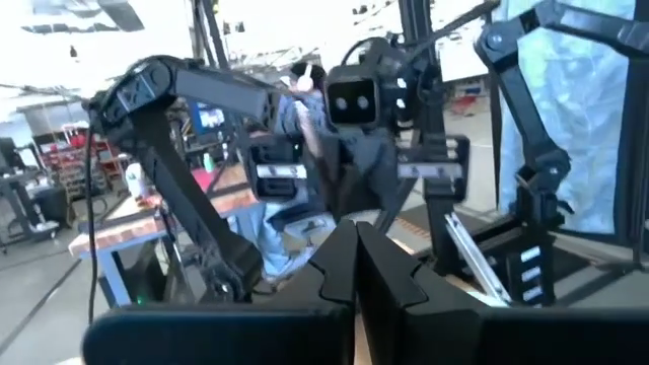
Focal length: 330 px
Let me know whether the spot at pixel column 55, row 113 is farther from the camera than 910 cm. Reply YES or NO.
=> NO
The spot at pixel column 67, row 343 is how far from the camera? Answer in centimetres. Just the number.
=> 213.6
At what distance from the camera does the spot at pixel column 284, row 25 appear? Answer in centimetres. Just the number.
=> 522.1
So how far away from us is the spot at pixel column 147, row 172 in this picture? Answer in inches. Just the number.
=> 17.1
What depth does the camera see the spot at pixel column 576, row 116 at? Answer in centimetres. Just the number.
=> 180.0
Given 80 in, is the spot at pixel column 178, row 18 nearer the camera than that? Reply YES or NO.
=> NO
